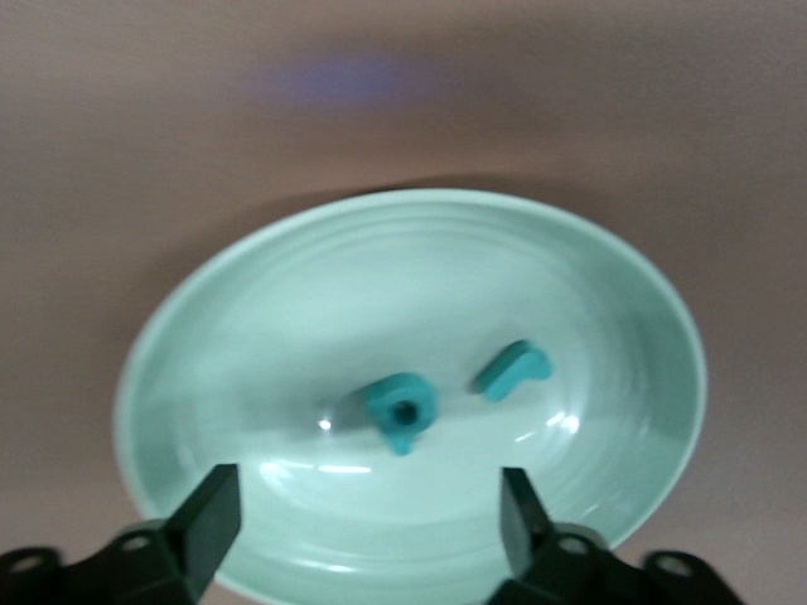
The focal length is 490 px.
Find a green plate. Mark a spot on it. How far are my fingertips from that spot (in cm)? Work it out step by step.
Where the fingertips would meet: pixel (374, 482), depth ≈ 16.4 cm
Green plate: pixel (254, 316), depth ≈ 16.1 cm
Forward = object depth − fingertip depth = 16.1 − 16.4 = -0.3 cm
Right of the fingertips ≈ -3.9 cm
Down from the fingertips ≈ -5.6 cm
Distance = √(forward² + right² + down²) = √((-0.3)² + (-3.9)² + (-5.6)²) = 6.8 cm
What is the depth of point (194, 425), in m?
0.175
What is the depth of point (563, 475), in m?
0.207
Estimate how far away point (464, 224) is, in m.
0.147
